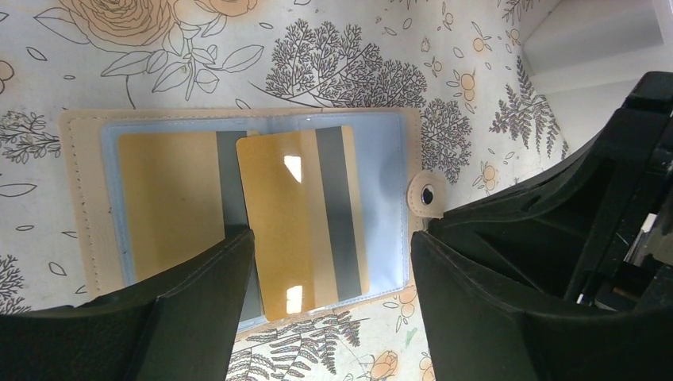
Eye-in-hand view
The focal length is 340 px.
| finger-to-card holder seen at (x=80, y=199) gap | 99 millimeters. |
